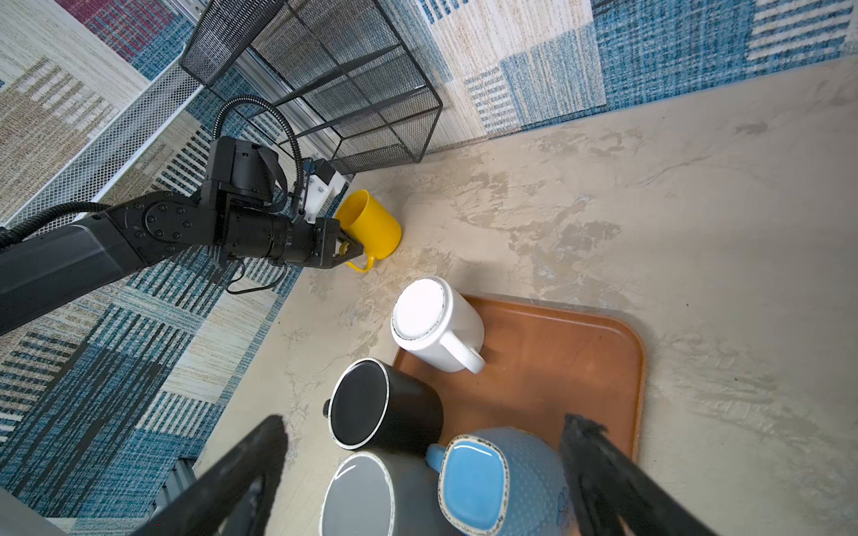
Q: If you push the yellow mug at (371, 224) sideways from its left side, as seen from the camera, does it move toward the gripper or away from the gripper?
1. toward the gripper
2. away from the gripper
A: 1
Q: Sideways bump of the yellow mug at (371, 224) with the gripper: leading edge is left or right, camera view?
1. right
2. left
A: 2
